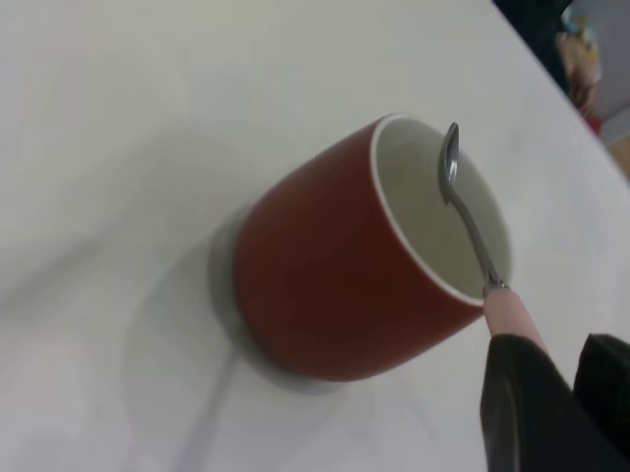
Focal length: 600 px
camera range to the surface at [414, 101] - 0.45m
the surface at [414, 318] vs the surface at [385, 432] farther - the surface at [385, 432]
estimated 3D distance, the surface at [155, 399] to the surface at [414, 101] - 0.32m
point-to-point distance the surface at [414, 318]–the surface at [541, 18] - 1.10m
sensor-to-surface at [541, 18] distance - 1.14m
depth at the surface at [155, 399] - 0.21m
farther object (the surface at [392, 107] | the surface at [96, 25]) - the surface at [392, 107]
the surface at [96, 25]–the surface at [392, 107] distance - 0.21m
